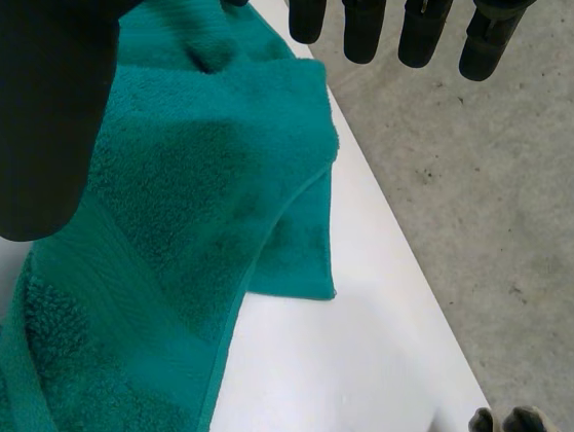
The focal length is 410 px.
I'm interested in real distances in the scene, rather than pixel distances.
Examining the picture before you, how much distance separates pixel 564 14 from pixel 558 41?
0.033 metres

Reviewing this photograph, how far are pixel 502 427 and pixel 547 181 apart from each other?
36.1 cm

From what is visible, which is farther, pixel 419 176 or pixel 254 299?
pixel 419 176

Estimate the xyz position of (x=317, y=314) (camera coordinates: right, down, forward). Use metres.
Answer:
(0.025, 0.079, 0.327)

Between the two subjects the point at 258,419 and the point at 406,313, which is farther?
the point at 406,313

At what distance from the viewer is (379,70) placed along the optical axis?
63.7cm

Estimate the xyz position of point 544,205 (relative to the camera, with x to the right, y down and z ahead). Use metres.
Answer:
(0.348, -0.015, 0.541)

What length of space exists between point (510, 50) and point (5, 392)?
64.2cm

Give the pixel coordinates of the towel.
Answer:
(200, 167)

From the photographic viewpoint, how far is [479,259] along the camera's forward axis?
0.591 meters

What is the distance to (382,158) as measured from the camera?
649 millimetres

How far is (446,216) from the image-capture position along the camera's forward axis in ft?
1.997

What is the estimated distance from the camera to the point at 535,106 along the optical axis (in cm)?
53.5

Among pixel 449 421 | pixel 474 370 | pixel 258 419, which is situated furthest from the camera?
pixel 474 370

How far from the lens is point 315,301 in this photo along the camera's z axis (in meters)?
0.332

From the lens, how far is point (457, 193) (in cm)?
59.8

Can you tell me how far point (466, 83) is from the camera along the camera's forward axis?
576mm

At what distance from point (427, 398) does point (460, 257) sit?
254 mm
